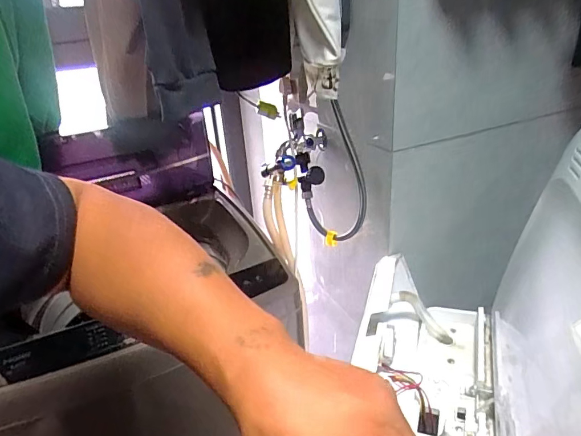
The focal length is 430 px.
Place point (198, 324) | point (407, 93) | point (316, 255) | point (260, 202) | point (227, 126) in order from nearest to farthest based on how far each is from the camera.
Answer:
point (198, 324), point (407, 93), point (316, 255), point (227, 126), point (260, 202)

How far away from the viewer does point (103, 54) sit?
0.752 meters

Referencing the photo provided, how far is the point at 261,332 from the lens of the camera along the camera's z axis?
0.866ft

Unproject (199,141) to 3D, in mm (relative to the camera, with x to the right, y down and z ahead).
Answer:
(-244, -205, 1165)

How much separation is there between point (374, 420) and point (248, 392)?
68 millimetres

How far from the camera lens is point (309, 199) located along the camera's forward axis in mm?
826

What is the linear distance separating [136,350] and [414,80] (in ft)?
1.754

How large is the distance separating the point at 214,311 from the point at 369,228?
22.79 inches

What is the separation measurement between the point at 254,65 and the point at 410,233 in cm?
44.3

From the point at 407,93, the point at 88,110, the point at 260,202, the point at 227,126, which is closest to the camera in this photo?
the point at 407,93

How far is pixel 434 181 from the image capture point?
2.309ft

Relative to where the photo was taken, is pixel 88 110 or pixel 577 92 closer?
pixel 577 92

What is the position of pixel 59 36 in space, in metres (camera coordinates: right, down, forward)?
(-0.420, -0.329, 0.786)

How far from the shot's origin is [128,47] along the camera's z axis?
2.182ft

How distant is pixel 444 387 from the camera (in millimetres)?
582

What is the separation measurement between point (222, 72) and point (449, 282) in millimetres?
562

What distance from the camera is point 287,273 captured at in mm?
758

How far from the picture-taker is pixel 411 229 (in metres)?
0.787

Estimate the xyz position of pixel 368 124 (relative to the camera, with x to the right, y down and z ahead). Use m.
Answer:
(0.139, -0.166, 0.772)

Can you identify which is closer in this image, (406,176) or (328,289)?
(406,176)

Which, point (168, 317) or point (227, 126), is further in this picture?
point (227, 126)

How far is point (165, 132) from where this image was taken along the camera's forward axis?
1.139 meters

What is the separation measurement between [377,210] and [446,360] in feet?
0.911
